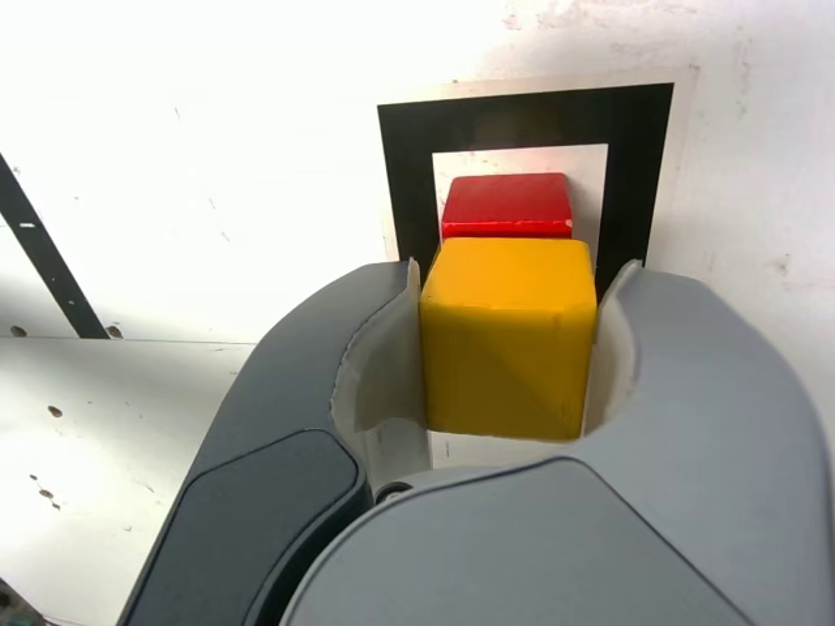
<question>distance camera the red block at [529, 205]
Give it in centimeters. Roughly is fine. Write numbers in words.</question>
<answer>sixteen centimetres</answer>
